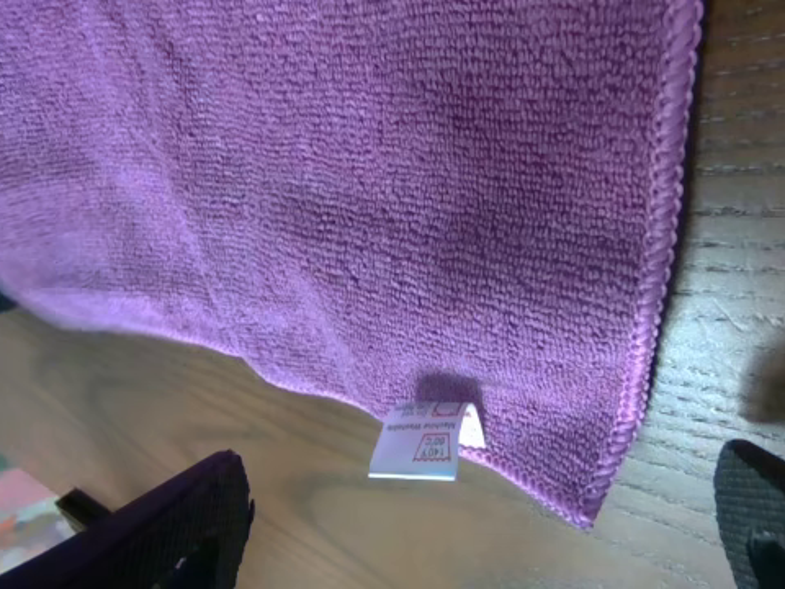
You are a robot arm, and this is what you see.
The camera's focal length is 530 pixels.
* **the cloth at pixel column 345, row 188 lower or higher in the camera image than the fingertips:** Higher
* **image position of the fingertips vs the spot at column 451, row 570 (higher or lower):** Higher
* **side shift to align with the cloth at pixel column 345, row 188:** Left: 30 millimeters
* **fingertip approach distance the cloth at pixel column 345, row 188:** 55 millimeters
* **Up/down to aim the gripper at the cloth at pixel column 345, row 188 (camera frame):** Up
